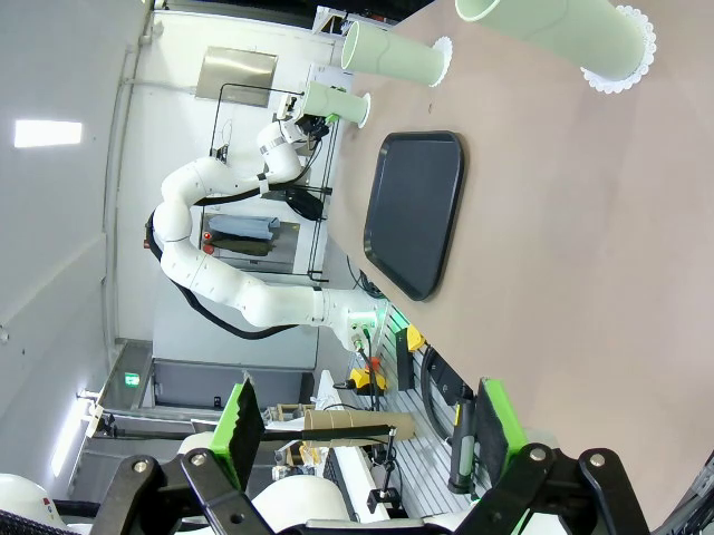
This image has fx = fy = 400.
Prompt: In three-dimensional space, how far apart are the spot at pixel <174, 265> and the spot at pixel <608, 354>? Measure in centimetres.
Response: Estimated: 95.3 centimetres.

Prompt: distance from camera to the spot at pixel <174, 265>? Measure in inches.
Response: The spot at pixel <174, 265> sits about 37.7 inches away.

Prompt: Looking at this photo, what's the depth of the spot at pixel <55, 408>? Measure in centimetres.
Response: Somewhere near 249.8 centimetres.

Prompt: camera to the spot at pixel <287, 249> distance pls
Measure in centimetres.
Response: 456.5 centimetres.

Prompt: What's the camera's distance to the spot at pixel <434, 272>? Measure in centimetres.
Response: About 57.5 centimetres from the camera.

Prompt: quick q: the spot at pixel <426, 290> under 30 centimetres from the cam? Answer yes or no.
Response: no

